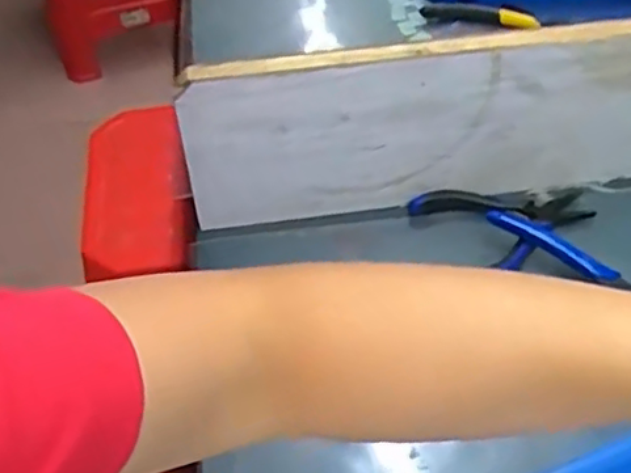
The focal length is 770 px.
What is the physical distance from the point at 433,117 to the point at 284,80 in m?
0.10

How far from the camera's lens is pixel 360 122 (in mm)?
489

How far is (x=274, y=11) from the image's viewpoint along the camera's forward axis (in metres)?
0.84

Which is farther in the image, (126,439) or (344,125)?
(344,125)

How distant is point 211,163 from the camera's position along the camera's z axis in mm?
499

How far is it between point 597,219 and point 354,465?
0.25m

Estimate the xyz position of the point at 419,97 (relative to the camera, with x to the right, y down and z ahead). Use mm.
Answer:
(64, -86, 477)

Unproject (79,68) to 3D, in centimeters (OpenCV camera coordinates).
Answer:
(-59.1, -42.1, 200.5)

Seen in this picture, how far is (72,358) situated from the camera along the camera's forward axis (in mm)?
242

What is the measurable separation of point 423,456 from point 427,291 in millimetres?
174

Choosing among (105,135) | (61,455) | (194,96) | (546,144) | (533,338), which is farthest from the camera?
(105,135)

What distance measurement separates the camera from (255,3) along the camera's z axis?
0.84m

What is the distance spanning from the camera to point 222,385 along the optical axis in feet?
0.91

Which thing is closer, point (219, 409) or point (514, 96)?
point (219, 409)

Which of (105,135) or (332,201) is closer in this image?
(332,201)

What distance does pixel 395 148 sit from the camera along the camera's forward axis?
0.51 metres

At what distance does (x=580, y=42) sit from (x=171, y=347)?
1.084ft

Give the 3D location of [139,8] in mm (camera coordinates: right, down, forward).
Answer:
(-394, -514, 1792)

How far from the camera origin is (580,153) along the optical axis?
1.743ft

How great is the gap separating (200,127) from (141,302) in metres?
0.21

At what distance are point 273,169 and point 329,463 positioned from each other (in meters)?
0.19

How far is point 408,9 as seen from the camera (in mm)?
713

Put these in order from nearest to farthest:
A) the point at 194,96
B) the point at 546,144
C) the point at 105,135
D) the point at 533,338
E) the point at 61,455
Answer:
1. the point at 61,455
2. the point at 533,338
3. the point at 194,96
4. the point at 546,144
5. the point at 105,135
